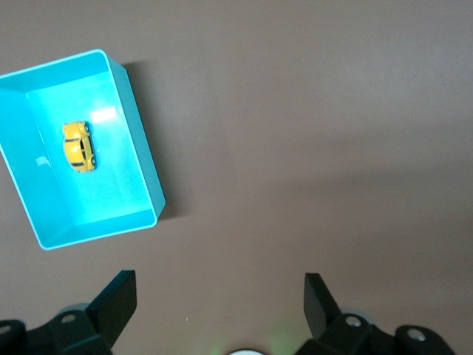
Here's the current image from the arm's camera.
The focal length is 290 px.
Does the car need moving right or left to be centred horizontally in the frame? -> right
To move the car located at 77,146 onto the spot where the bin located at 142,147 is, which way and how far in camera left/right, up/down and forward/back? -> 135mm right, 5mm down and 14mm back
